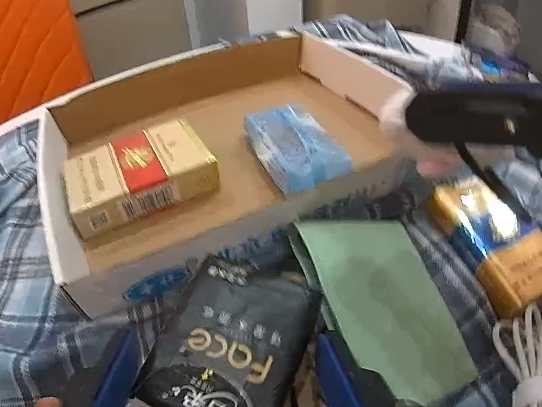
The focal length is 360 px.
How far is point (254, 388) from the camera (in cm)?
10.3
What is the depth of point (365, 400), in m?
0.076
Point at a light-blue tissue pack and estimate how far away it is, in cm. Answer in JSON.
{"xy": [294, 149], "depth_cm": 19.7}
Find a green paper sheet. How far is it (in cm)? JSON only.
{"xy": [398, 328], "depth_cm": 13.4}
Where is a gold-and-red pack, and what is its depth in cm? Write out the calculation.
Pixel: (151, 170)
Edges: (68, 202), (207, 148)
Size in the image = √((207 − 68)² + (202 − 148)²) = 149 px
True size ≈ 8.6 cm
Distance = focal length × true size ÷ size in the image = 360 × 8.6 ÷ 149 = 20.8 cm
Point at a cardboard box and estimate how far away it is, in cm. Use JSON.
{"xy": [213, 88], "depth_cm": 29.1}
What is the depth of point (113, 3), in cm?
78.1
